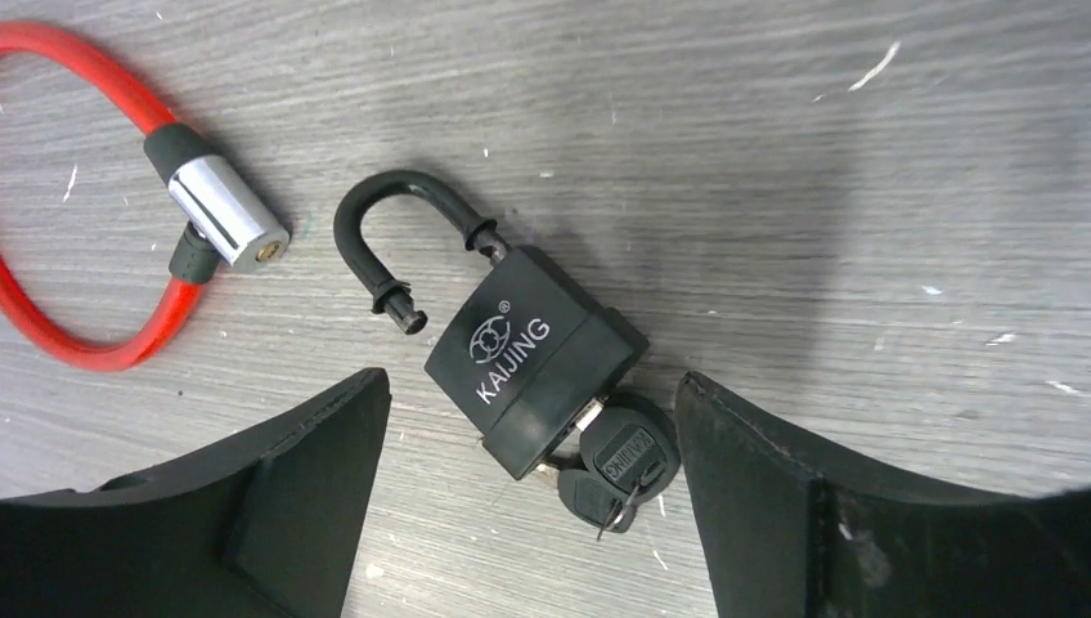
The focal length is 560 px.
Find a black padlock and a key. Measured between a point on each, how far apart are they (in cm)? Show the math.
Black padlock: at (535, 350), depth: about 15.7 cm
Key: at (631, 453), depth: about 15.9 cm
Offset across the image: about 4.0 cm
Depth offset = 15.9 - 15.7 = 0.2 cm
Straight-line distance = sqrt(offset across the image^2 + depth offset^2) = sqrt(4.0^2 + 0.2^2) = 4.0 cm
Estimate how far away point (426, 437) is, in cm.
22.2
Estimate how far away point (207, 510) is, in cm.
7.0
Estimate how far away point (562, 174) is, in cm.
16.8
